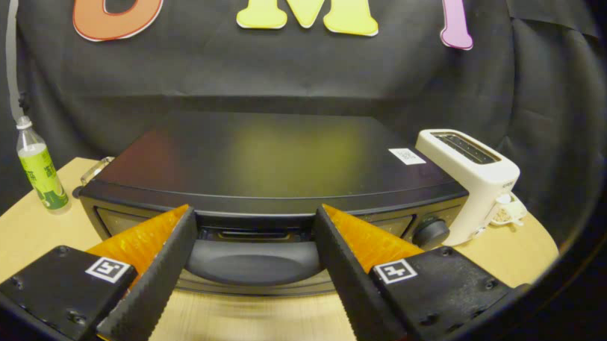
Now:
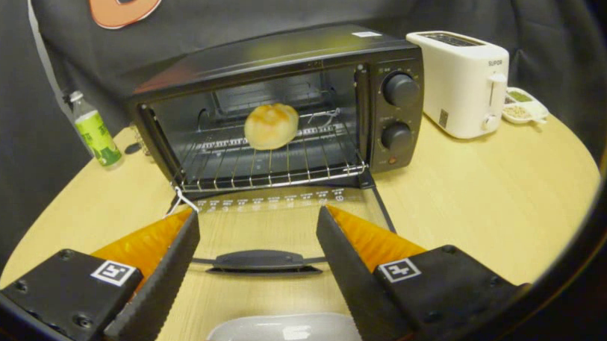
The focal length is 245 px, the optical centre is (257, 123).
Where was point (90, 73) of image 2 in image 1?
[52, 84]
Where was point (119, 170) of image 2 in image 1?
[65, 215]
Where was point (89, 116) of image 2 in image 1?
[36, 150]
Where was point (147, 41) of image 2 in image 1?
[122, 67]
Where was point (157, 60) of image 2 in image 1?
[127, 93]
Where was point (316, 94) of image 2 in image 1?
hidden
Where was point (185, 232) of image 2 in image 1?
on the gripper
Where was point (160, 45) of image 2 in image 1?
[136, 77]
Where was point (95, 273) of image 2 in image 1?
on the gripper
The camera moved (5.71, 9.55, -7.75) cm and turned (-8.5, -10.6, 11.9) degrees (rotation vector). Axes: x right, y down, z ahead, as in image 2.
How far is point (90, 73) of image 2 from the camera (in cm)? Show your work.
In image 1: (52, 84)
Lens distortion: too large to triangulate
Depth by eye ≈ 63.7 cm
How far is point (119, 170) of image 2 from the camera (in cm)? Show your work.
In image 1: (65, 215)
Lens distortion: too large to triangulate
Depth by eye ≈ 46.4 cm
